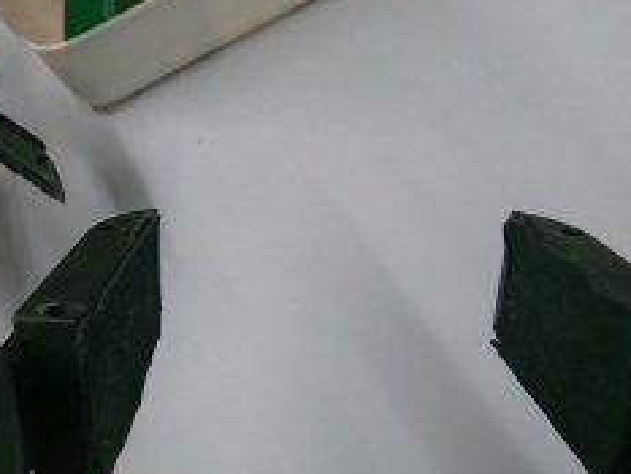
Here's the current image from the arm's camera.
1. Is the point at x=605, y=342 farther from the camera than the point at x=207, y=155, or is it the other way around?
the point at x=207, y=155
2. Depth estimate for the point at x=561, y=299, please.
8.6 centimetres
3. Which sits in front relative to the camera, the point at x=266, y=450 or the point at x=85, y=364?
the point at x=85, y=364
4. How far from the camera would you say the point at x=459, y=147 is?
25.0 centimetres
